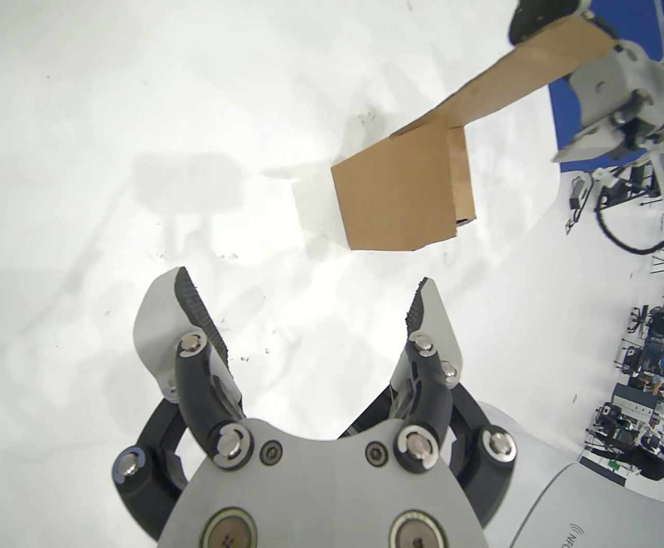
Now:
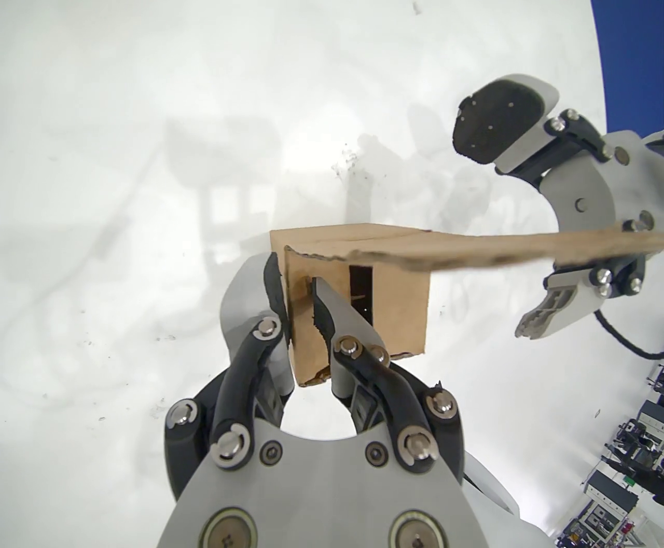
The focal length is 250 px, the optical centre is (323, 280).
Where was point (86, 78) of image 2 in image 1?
[175, 24]
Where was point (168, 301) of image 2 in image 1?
[227, 219]
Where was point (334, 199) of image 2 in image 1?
[357, 146]
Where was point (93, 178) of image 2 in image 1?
[174, 103]
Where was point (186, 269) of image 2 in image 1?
[244, 191]
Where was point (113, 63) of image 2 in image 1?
[197, 18]
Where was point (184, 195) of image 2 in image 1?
[245, 127]
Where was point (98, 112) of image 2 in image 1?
[183, 52]
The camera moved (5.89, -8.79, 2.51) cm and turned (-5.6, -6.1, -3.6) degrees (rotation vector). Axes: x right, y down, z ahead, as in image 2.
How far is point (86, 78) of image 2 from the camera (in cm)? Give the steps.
Match in image 1: (175, 24)
Lens distortion: too large to triangulate
Depth by eye ≈ 12.7 cm
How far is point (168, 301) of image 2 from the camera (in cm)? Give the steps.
Match in image 1: (227, 219)
Lens distortion: small
With the camera's turn undone = (227, 219) rotated by (5.6, 6.1, 3.6) degrees = (259, 190)
Parallax in y = 190 - 301 = -111 px
Pixels from centre = 190 - 280 = -90 px
Depth = (focal length · move down - pixels from centre · move ahead) / parallax = (250 · (-8.79) - (-90) · 2.51) / (-111) = (-2197.5 - (-225.9)) / (-111) = -1971.6 / (-111) = 17.8 cm
